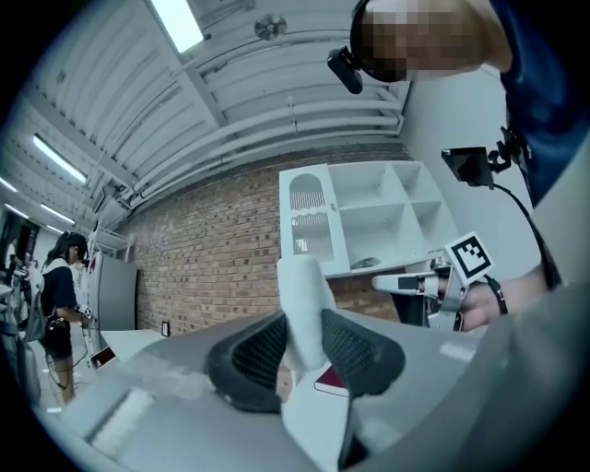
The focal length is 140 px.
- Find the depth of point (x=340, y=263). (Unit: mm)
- 581 mm
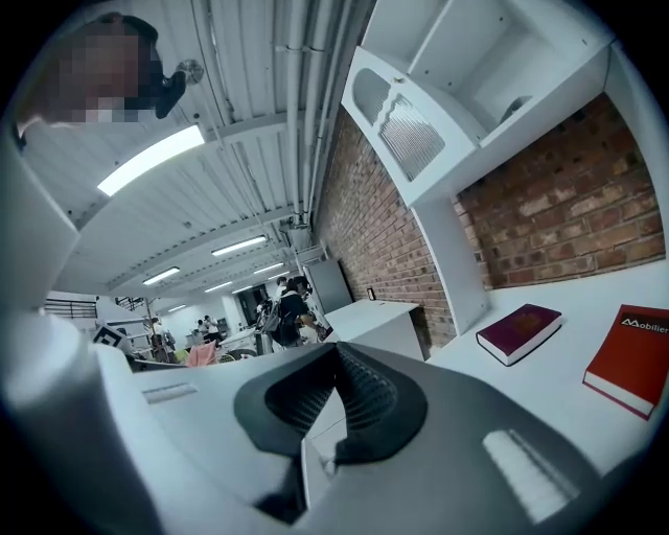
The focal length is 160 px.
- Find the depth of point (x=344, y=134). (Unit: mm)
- 1164 mm
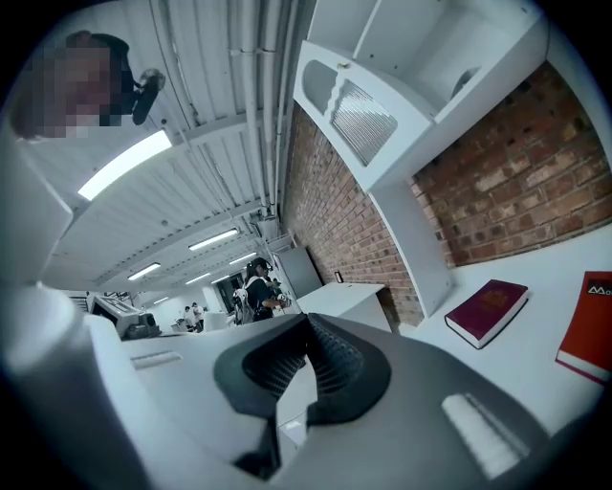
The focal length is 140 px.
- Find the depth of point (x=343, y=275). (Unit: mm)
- 1633 mm
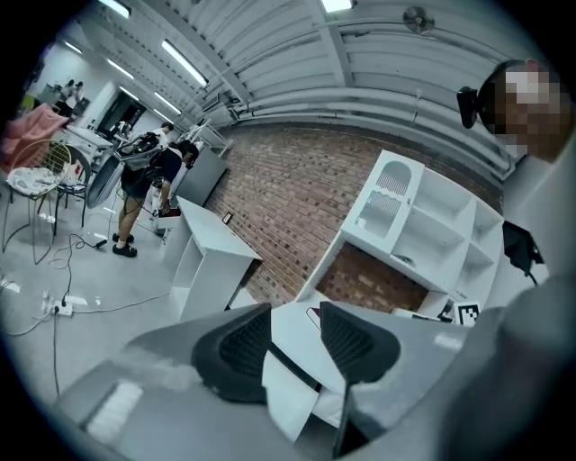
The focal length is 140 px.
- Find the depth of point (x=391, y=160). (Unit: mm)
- 693 mm
